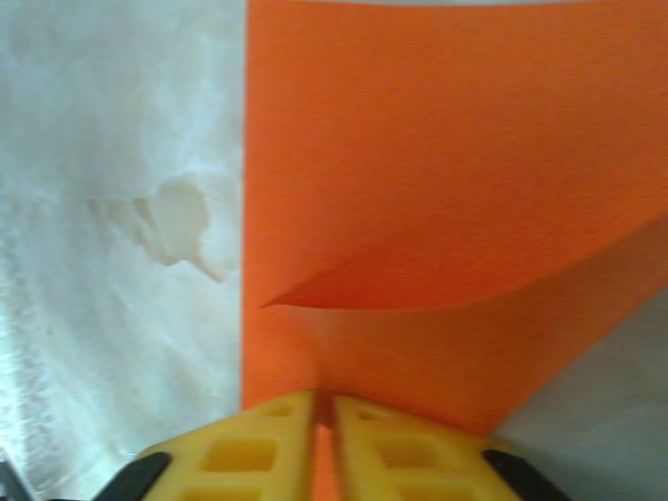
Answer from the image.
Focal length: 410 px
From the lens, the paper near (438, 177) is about 7 centimetres away.
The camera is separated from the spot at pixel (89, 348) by 19 centimetres.
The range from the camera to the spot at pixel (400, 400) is 8 centimetres.
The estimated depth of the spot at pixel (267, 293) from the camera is 10 centimetres.
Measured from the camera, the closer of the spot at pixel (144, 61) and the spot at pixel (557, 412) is the spot at pixel (557, 412).
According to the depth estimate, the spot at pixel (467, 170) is 6 centimetres from the camera.
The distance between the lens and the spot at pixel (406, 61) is 7 centimetres.
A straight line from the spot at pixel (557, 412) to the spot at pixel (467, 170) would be 4 centimetres long.
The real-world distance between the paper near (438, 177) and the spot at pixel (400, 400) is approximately 4 centimetres.
